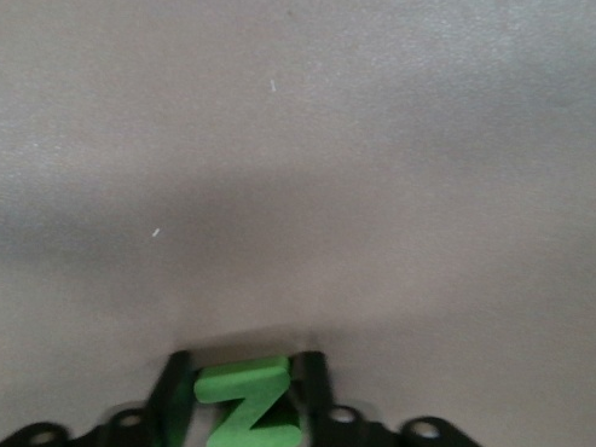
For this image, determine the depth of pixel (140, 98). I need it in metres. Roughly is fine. about 0.14 metres
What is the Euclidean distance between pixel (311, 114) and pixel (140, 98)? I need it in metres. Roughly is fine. about 0.05 metres
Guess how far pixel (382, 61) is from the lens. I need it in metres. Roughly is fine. about 0.14 metres
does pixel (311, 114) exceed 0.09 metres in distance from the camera yes
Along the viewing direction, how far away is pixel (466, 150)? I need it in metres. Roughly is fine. about 0.15 metres
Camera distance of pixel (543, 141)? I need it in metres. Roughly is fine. about 0.15 metres
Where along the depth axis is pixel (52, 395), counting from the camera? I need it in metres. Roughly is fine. about 0.16 metres
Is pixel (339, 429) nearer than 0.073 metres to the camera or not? no
